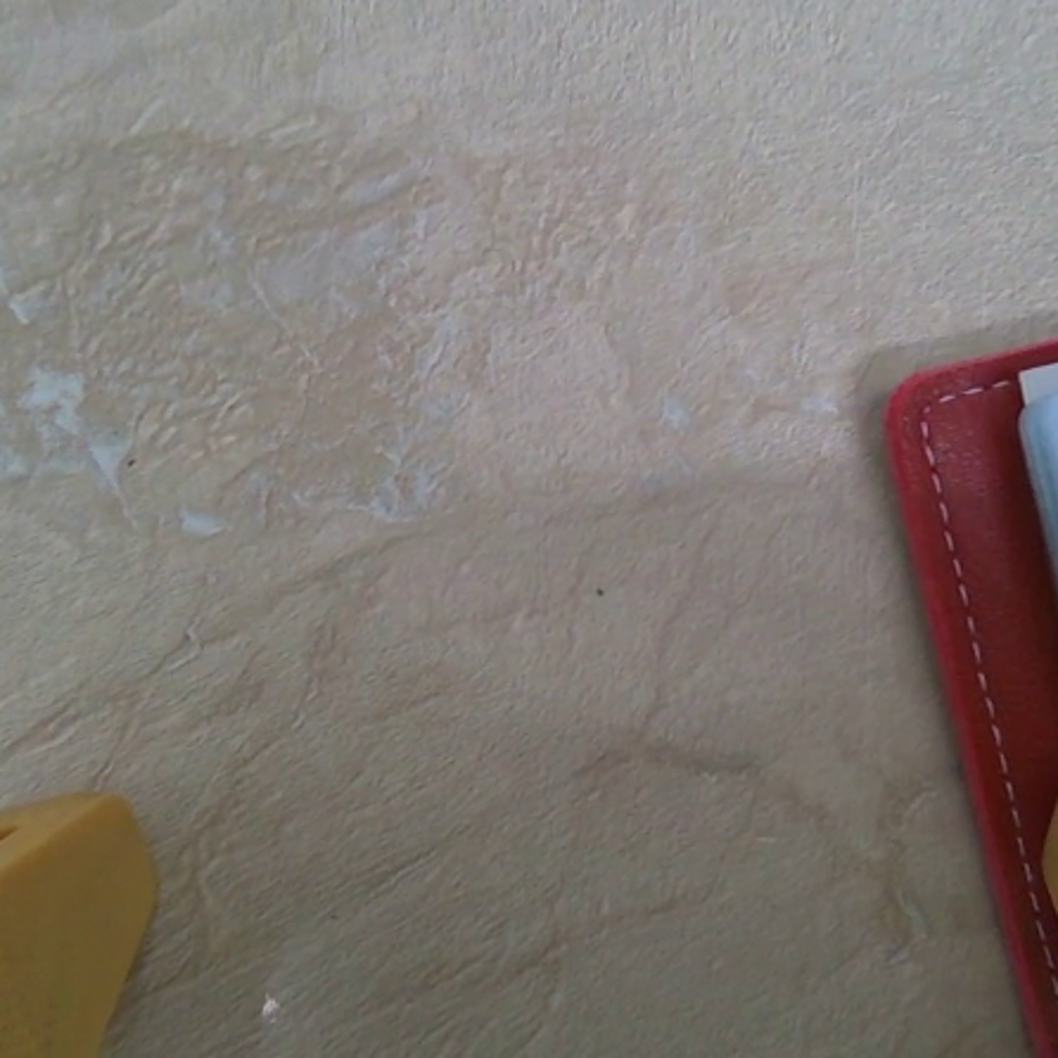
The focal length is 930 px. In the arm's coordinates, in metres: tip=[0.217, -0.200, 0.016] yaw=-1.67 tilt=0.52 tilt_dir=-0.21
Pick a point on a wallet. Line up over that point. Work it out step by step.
Wallet: at (983, 572)
Spot straight below the gripper: (582, 811)
Gap right in the image ≈ 0.041 m
Gap up in the image ≈ 0.025 m
Image right, in the arm's axes = (cos(yaw), sin(yaw)) = (cos(-1.67), sin(-1.67)) = (-0.099, -0.995)
Image up, in the arm's axes = (-sin(yaw), cos(yaw)) = (0.995, -0.099)
Move = gap right × image right + gap up × image up = 0.041 × (-0.099, -0.995) + 0.025 × (0.995, -0.099) = (0.021, -0.043) m
Target = tip + move = (0.217, -0.200) + (0.021, -0.043) = (0.238, -0.243) m
Distance to move = √(0.021² + (-0.043)²) = 0.048 m
Lined up before the move (within 0.02 m)? 0.048 ≥ 0.02, so no
